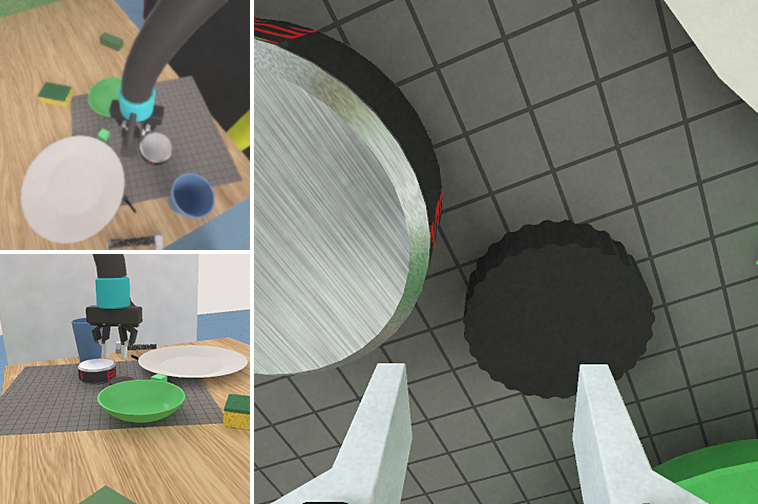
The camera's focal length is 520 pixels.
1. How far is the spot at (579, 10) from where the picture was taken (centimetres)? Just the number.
12.3
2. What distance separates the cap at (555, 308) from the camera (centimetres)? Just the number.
14.6
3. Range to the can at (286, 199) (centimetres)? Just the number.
10.8
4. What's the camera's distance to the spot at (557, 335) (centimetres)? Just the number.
15.0
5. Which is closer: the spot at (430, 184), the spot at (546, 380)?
spot at (430, 184)
